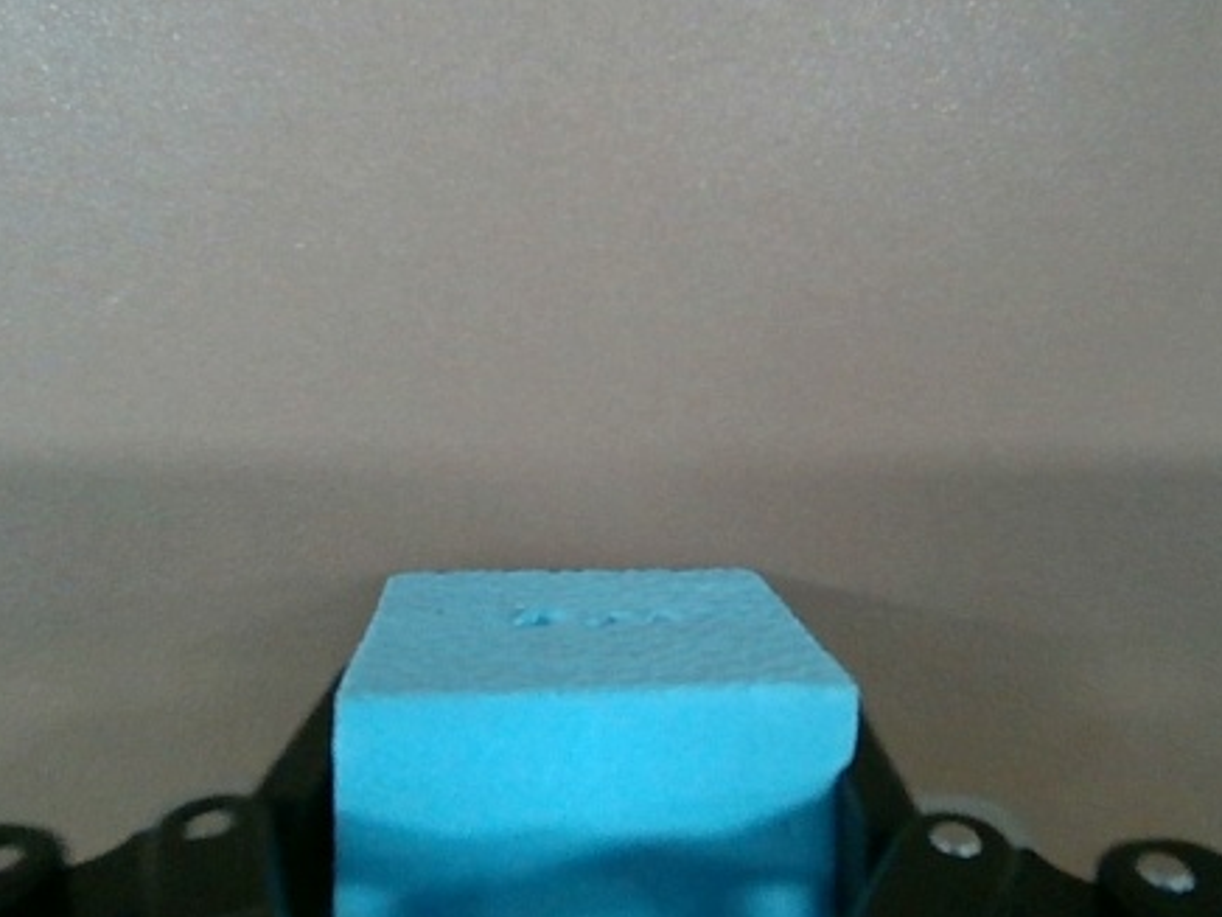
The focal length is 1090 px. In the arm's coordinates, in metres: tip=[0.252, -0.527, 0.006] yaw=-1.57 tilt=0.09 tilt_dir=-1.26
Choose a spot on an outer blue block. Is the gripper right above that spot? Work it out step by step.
Outer blue block: at (589, 761)
Going straight down, the gripper lands at: (596, 756)
Error right in the picture ≈ -0.001 m
Error up in the picture ≈ 0.020 m
Picture right, in the arm's axes = (cos(yaw), sin(yaw)) = (cos(-1.57), sin(-1.57)) = (0.001, -1.000)
Picture up, in the arm's axes = (-sin(yaw), cos(yaw)) = (1.000, 0.001)
Move = error right × picture right + error up × picture up = -0.001 × (0.001, -1.000) + 0.020 × (1.000, 0.001) = (0.020, 0.001) m
Goal = tip + move = (0.252, -0.527) + (0.020, 0.001) = (0.272, -0.526) m
Length of the move = √(0.020² + 0.001²) = 0.02002 m
Lined up (within 0.02 m)? 0.02002 ≥ 0.02, so no
